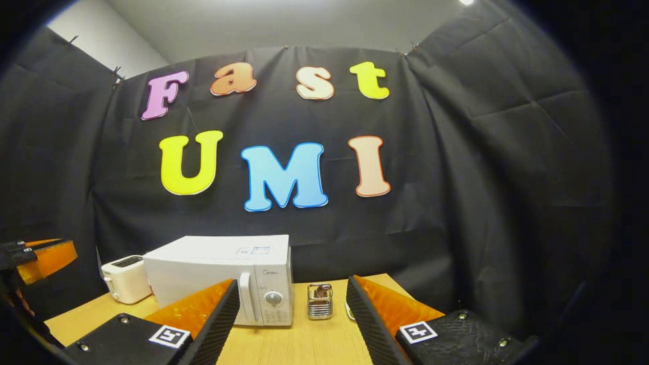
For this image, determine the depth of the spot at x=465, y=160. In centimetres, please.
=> 78.8
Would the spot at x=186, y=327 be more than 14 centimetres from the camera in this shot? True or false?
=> False.
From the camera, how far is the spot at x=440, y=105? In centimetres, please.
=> 91.3
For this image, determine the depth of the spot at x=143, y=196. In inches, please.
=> 29.0
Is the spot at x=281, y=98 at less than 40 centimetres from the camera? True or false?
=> False.
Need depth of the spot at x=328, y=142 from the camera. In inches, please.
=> 37.2
